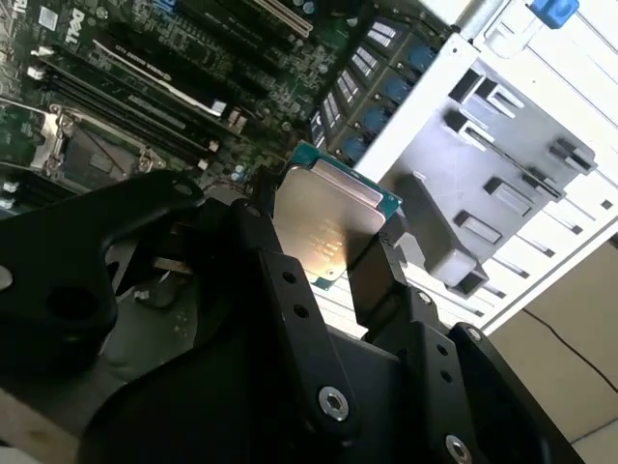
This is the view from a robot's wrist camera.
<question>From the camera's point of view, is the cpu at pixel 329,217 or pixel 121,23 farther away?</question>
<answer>Farther: pixel 121,23</answer>
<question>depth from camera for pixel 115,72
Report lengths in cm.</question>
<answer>That's 31 centimeters.</answer>
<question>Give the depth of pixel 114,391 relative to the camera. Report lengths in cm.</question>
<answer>Depth: 6 centimeters.</answer>
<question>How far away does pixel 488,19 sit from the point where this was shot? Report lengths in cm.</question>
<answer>The depth is 17 centimeters.</answer>
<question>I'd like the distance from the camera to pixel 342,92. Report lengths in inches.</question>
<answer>Looks like 11 inches.</answer>
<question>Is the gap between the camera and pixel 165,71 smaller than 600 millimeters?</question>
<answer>yes</answer>
